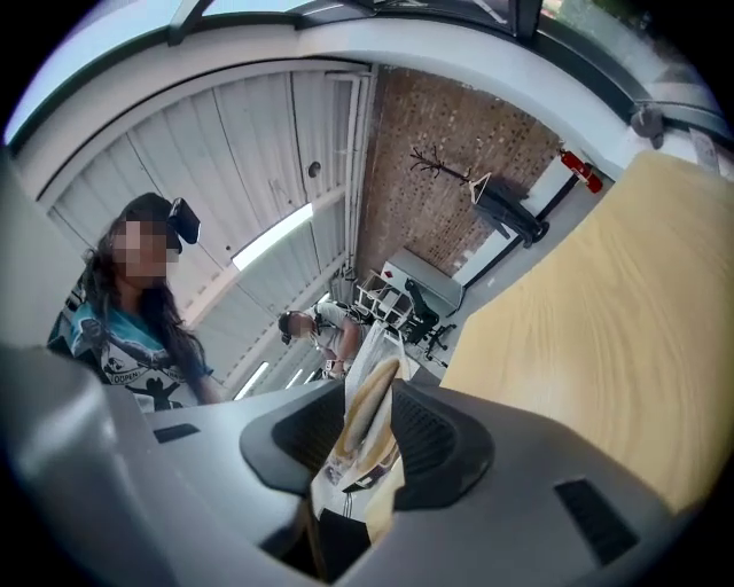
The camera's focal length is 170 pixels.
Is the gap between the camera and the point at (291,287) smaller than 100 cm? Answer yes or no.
No.
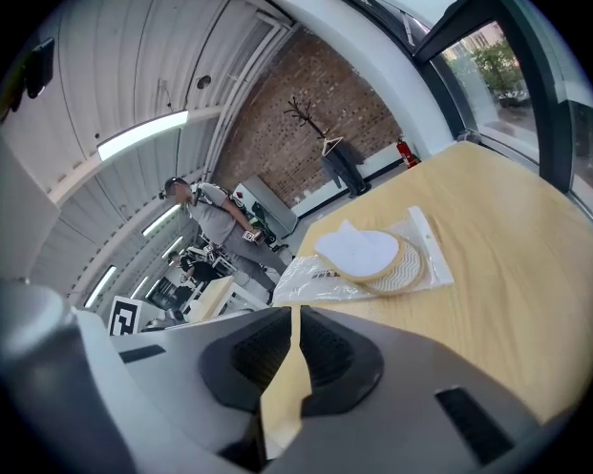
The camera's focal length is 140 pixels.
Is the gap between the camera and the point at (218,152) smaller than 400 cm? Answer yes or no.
Yes.
